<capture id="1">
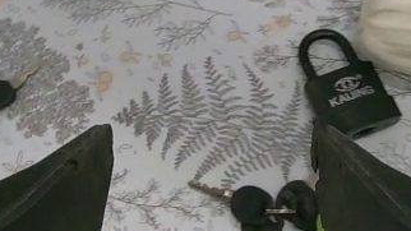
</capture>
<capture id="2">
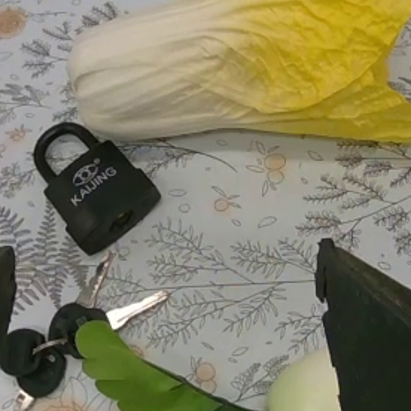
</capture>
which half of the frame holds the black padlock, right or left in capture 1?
right

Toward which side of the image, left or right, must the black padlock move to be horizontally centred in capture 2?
right

